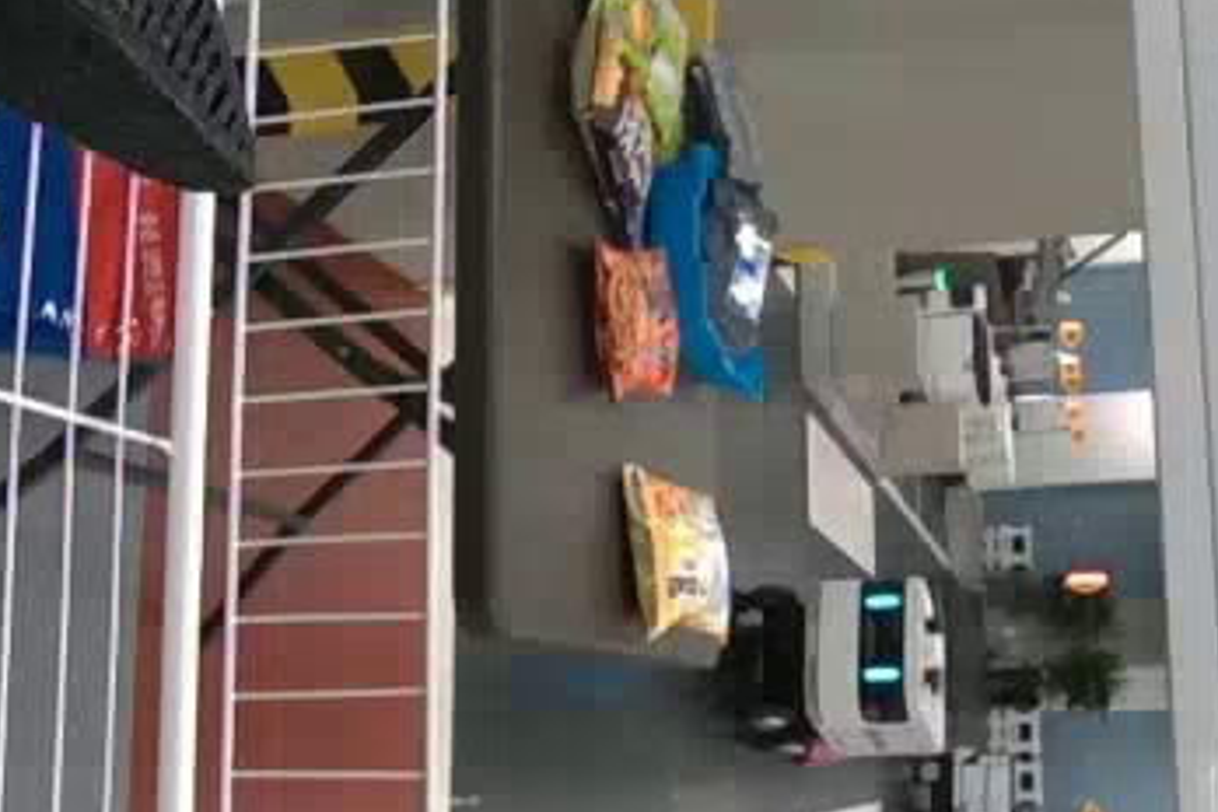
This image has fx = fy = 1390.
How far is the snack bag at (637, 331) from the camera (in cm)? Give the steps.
Actual span: about 14.8 cm
Endpoints: (637, 253), (637, 390)
Span in the image = 390 - 253 = 137 px
Depth = focal length * actual span / span in the image = 1390 * 14.8 / 137 = 150.2 cm
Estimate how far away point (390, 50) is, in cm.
191.7
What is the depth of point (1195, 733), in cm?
41.2
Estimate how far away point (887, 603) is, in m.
4.96
